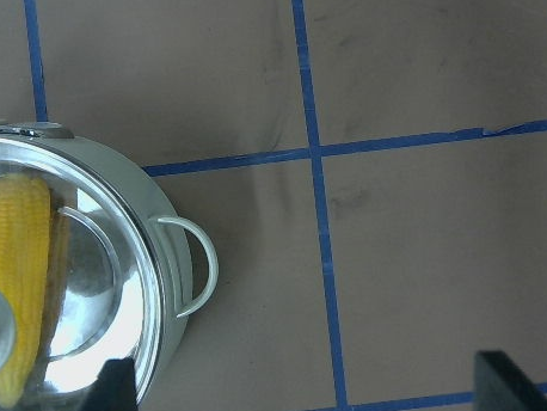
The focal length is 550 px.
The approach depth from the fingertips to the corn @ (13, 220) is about 251 mm.
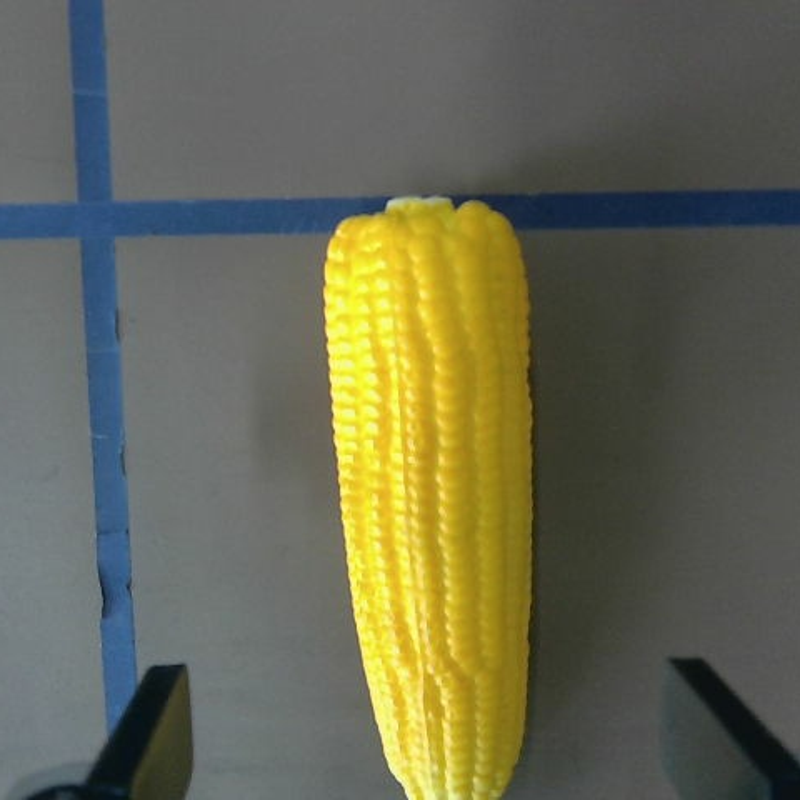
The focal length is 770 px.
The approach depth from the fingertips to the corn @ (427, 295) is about 27 mm.
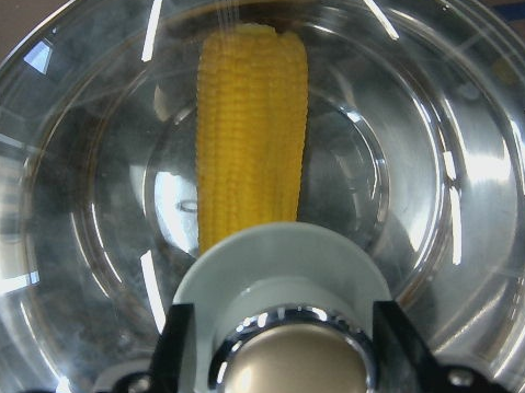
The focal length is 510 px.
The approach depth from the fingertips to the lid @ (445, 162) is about 103 mm.
